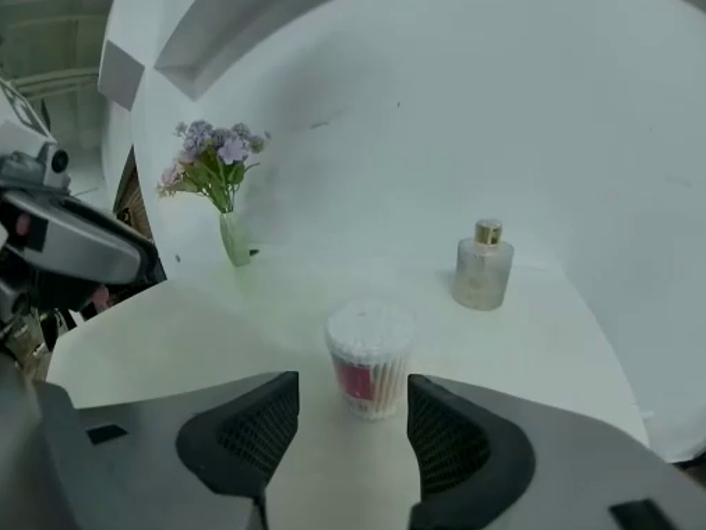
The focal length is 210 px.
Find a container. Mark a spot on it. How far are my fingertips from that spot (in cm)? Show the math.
Where the fingertips would meet: at (339, 375), depth ≈ 10.7 cm
Container: at (371, 359), depth ≈ 10.7 cm
Ahead = object depth - fingertip depth = 10.7 - 10.7 = 0.0 cm
Right of the fingertips ≈ 1.7 cm
Down from the fingertips ≈ -0.9 cm
Distance = √(ahead² + right² + down²) = √(0.0² + 1.7² + (-0.9)²) = 1.9 cm
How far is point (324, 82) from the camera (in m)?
0.340
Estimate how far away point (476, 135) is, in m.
0.267
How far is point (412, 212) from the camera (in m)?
0.370
